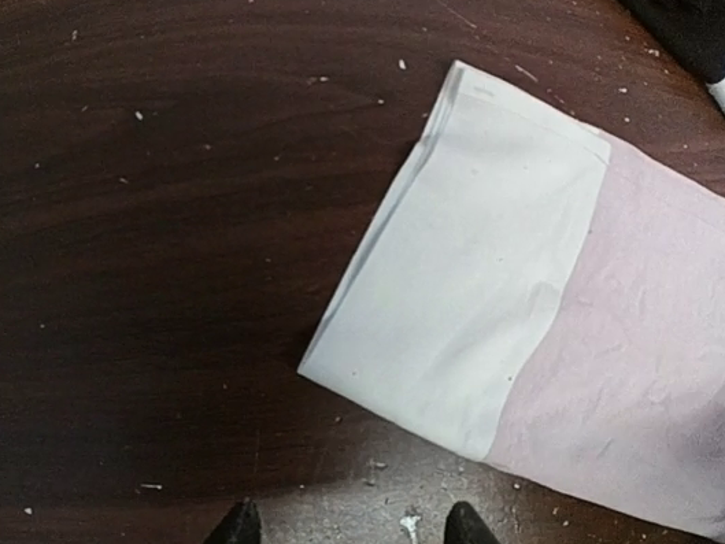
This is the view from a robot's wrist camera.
**Question:** What's the camera depth reading for the spot at pixel <78, 421>, in centimeters? Tell me briefly.
**Answer:** 13.8 centimetres.

**Question:** how much behind the spot at pixel <213, 247> is the spot at pixel <643, 34>
(Unit: centimeters) Tell me briefly.
**Answer:** Looks like 5.8 centimetres.

**Question:** How far into the scene is the spot at pixel <209, 129>, counting from the camera, in centimeters? Tell me briefly.
**Answer:** I'd say 16.2 centimetres.

**Question:** How far is the spot at pixel <376, 426> from me, looking through this camera, in centimeters? Tell me briefly.
**Answer:** 15.8 centimetres, roughly.

